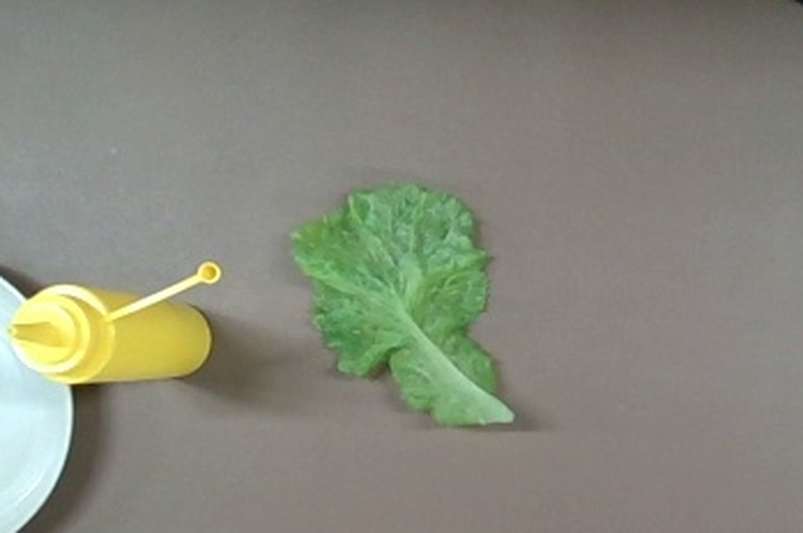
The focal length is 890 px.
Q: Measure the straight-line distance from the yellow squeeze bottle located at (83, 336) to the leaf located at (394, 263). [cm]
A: about 19.0 cm
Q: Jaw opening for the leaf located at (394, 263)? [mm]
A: about 107 mm
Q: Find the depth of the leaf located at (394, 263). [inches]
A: about 21.4 in
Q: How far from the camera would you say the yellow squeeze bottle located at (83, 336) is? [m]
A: about 0.414 m
